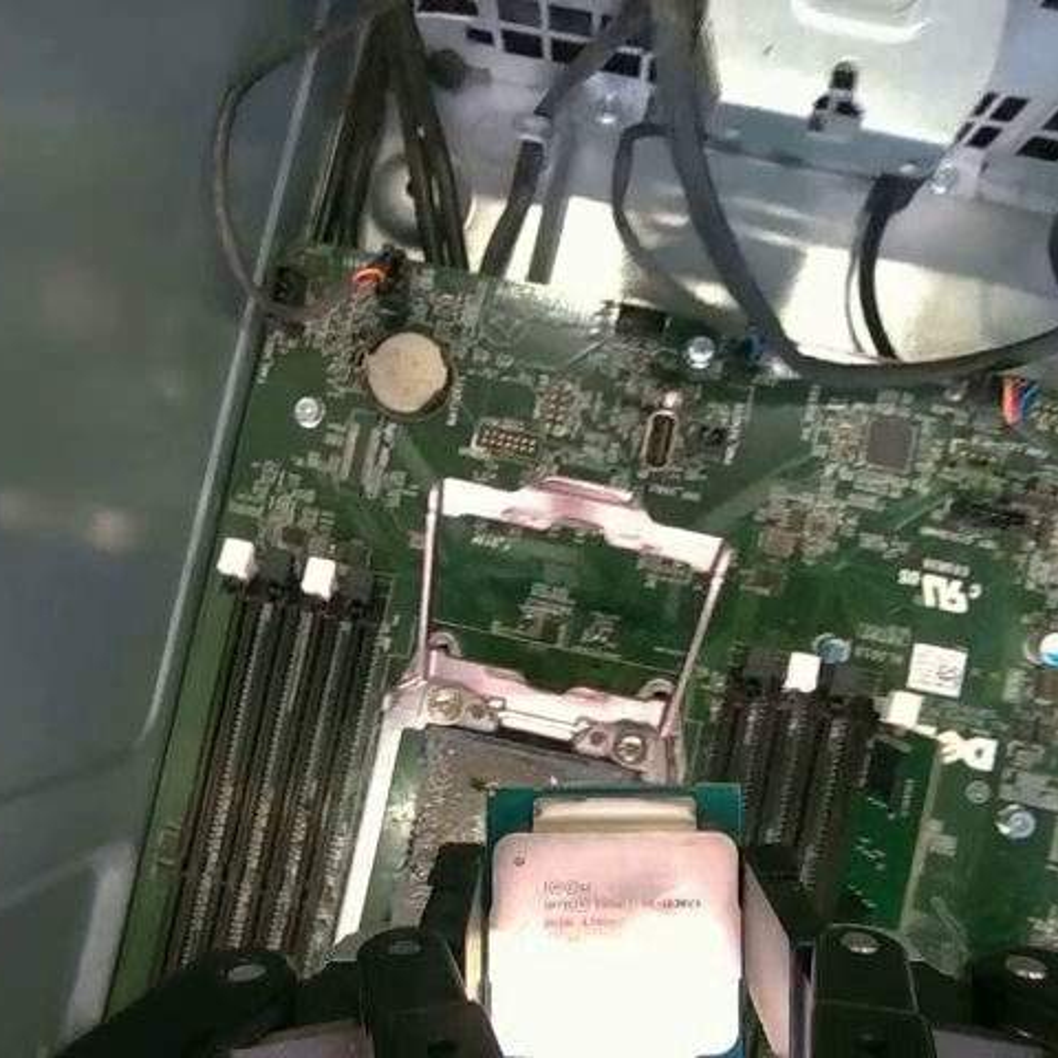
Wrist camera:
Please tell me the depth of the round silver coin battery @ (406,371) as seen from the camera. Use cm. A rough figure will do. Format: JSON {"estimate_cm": 22}
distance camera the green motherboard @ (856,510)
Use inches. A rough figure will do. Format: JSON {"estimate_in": 9}
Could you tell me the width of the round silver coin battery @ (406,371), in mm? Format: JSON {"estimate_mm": 21}
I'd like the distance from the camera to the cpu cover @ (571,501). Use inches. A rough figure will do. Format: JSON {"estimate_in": 9}
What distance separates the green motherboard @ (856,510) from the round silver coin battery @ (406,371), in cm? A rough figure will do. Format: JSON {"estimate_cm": 12}
